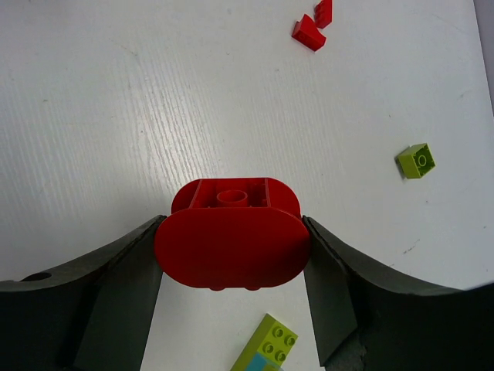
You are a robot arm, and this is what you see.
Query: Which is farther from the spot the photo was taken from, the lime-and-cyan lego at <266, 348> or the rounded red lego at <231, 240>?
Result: the lime-and-cyan lego
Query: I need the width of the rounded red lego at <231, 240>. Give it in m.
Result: roughly 0.060 m
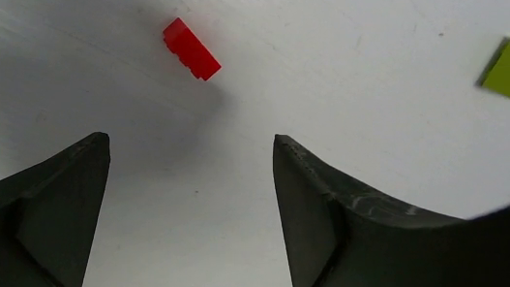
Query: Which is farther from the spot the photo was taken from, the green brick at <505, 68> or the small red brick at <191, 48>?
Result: the green brick
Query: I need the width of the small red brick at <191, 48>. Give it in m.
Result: roughly 0.011 m
